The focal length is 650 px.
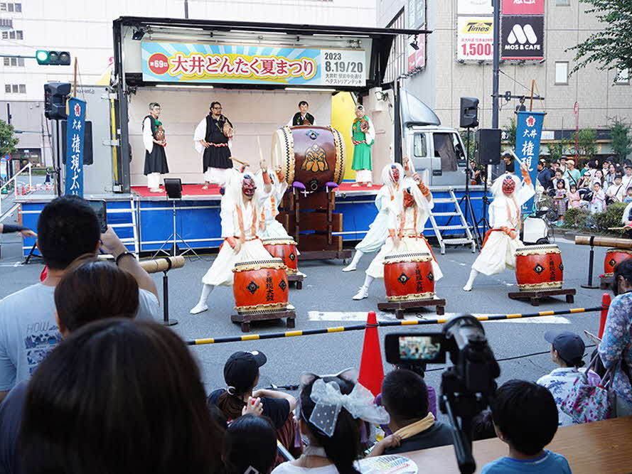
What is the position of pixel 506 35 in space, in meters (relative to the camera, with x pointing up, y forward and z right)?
(8.79, 28.31, 8.33)

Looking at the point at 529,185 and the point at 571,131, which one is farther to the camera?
the point at 571,131

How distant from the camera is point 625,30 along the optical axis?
12171 mm

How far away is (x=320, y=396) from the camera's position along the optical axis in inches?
83.7

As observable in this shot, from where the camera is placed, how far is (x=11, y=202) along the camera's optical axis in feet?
82.4

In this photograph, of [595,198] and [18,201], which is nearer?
[18,201]

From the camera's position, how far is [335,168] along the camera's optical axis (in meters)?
11.0

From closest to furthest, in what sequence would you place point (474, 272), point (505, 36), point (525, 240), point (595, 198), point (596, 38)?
point (474, 272)
point (525, 240)
point (596, 38)
point (595, 198)
point (505, 36)

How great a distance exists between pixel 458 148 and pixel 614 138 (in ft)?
52.2

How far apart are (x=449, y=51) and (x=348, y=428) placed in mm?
28833

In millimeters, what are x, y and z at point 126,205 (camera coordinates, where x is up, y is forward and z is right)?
(578, 11865, -3414)

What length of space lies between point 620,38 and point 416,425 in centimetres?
1182

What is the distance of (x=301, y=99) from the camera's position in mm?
16185

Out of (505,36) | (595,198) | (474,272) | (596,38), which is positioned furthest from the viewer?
(505,36)

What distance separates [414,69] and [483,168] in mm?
20820

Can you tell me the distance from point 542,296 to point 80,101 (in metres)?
6.87

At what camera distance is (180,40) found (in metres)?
12.8

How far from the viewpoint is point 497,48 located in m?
13.9

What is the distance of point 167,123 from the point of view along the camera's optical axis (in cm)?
1567

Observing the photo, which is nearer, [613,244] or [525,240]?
[613,244]

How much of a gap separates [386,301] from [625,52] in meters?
7.80

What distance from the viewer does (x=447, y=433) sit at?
294 centimetres

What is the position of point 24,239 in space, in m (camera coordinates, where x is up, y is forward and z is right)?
(-0.04, 12.92, -5.71)
